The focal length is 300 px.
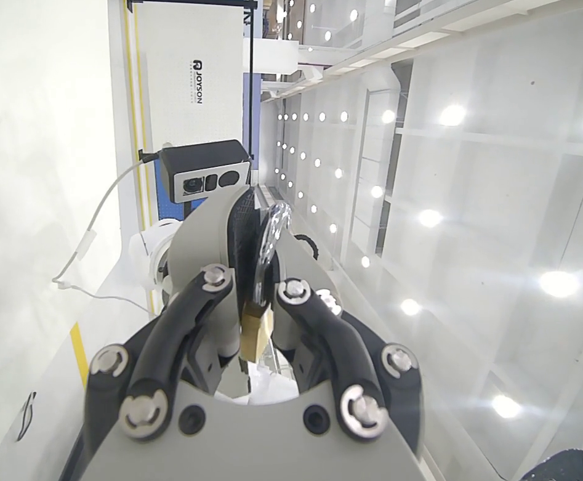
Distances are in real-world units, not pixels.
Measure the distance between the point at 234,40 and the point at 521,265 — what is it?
6249 mm

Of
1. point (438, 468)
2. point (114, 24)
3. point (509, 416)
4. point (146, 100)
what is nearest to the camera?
point (114, 24)

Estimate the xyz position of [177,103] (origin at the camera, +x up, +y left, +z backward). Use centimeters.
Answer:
(140.0, 115.7, -279.4)

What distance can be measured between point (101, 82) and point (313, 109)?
977.3cm

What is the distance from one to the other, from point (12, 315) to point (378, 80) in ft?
27.922

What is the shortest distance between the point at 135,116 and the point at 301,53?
6299 mm

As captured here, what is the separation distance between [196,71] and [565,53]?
604.7 cm

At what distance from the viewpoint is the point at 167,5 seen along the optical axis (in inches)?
95.07

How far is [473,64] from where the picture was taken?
5728 mm

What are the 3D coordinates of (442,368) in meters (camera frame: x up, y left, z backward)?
(-2.961, -3.500, -7.283)

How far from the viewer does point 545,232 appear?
5.508 meters

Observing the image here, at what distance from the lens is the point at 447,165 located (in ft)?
21.279

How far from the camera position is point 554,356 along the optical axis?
554.3cm

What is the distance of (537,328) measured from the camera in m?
5.766

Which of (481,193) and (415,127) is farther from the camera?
(415,127)

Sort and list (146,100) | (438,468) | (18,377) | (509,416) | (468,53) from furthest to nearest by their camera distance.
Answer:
(438,468) > (509,416) > (468,53) > (146,100) > (18,377)

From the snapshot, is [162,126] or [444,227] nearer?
[162,126]

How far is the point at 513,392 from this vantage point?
5.935 metres

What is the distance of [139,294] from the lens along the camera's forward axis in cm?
298.9

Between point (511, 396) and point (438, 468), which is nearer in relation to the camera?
point (511, 396)

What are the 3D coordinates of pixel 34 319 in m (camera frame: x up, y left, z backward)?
(-0.100, 0.314, -0.329)

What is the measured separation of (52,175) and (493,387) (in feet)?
26.624

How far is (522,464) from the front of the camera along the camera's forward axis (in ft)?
18.884
